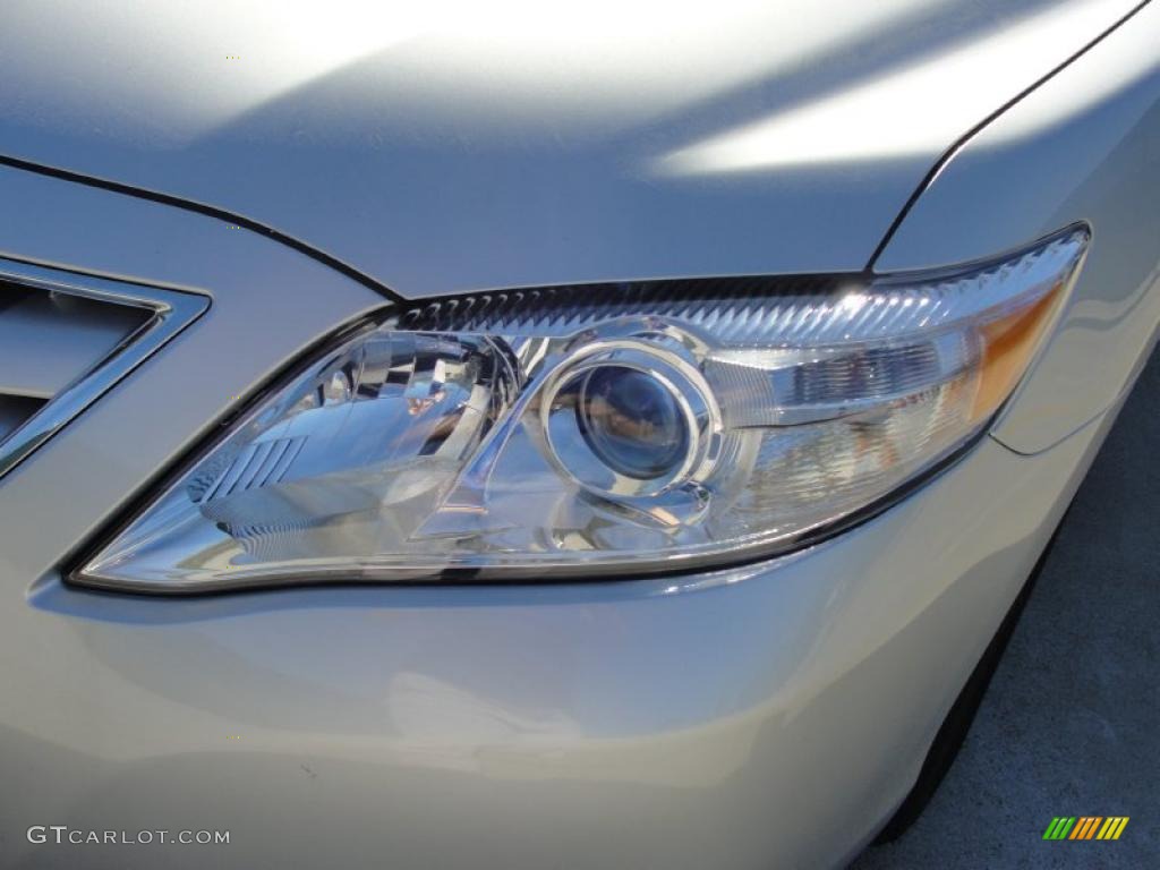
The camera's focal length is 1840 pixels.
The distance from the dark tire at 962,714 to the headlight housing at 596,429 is 0.408 m.
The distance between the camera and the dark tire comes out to 1.160 m.
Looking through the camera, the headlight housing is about 0.878 m away.
